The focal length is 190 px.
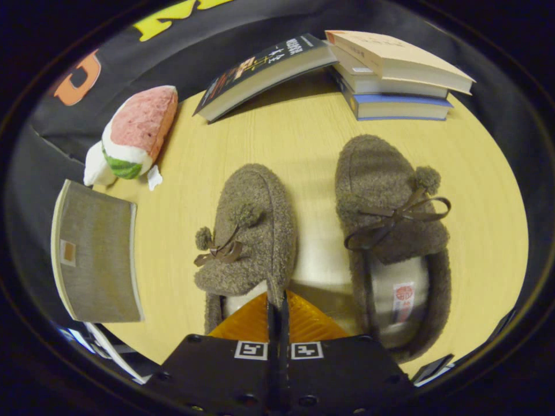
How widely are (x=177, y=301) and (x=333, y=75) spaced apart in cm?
49.3

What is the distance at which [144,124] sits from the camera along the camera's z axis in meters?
0.261

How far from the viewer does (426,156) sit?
0.580 feet

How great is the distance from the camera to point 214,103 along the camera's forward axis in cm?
26.4

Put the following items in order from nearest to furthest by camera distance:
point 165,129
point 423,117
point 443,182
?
point 443,182, point 423,117, point 165,129

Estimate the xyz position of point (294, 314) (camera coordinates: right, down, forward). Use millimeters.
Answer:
(10, 78, 100)

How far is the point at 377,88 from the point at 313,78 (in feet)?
0.621

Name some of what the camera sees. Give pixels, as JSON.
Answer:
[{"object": "grey box", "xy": [95, 253]}]

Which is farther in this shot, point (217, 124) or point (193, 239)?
point (217, 124)

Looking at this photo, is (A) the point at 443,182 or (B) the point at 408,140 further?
(B) the point at 408,140

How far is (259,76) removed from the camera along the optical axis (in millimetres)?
213

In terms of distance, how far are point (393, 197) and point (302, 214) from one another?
0.099m

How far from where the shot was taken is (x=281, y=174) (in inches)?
8.87

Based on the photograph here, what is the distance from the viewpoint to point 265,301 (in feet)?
0.396

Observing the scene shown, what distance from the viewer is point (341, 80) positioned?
8.27 inches

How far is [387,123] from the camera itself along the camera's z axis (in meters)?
0.211

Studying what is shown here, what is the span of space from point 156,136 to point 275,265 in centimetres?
36.8

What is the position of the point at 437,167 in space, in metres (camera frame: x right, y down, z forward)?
(0.206, -0.062, 0.167)
